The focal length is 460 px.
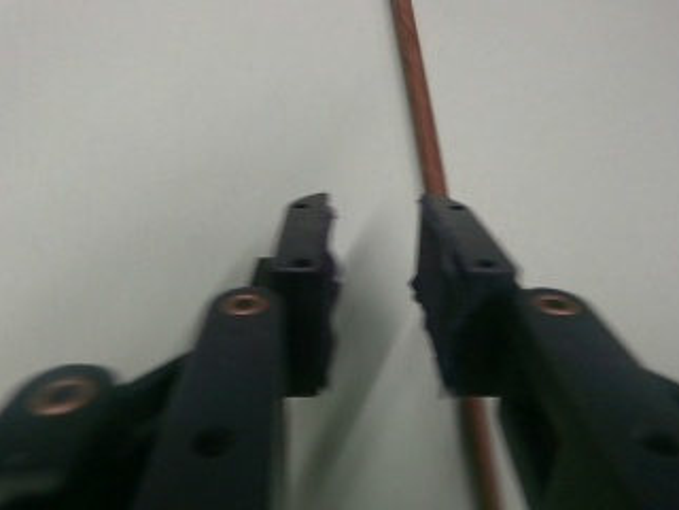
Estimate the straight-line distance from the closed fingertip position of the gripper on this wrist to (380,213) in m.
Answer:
0.03

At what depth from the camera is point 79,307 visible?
11.2 cm

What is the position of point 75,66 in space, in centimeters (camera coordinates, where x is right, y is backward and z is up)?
(-8.0, -14.0, 5.7)

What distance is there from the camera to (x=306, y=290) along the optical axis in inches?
3.10

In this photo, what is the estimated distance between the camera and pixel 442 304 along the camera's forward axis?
88mm

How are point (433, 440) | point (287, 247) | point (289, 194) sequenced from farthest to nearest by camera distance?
point (289, 194)
point (433, 440)
point (287, 247)

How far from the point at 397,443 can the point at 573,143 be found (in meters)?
0.12

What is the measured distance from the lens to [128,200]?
4.91 inches

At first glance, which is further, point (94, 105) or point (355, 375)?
point (94, 105)

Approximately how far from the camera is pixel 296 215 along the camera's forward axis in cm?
9.6

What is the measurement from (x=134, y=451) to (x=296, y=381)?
0.03 m

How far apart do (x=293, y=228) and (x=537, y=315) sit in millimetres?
47

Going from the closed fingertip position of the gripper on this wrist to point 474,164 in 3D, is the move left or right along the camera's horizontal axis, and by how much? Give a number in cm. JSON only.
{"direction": "right", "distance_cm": 3.6}

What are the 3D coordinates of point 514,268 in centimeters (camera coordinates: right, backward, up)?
(3.0, -7.7, -0.2)

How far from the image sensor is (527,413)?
7.3cm

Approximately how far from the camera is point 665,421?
0.174 ft

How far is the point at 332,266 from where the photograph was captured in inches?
3.51

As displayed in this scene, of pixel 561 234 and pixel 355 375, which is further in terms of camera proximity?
pixel 561 234

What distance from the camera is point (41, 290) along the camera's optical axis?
113mm

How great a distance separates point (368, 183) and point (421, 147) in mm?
23

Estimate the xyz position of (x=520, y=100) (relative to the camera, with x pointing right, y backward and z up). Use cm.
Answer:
(6.3, -15.9, 5.3)

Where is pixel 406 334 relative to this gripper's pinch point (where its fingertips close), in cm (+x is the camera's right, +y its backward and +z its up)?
(1.1, -1.2, -2.5)

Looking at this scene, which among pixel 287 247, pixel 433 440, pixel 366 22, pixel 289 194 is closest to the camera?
pixel 287 247

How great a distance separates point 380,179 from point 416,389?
0.06 metres

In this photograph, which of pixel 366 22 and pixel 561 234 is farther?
pixel 366 22

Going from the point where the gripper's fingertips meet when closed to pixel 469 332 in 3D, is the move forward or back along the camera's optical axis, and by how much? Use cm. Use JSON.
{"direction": "back", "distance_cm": 2.8}

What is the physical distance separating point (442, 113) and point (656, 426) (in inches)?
4.68
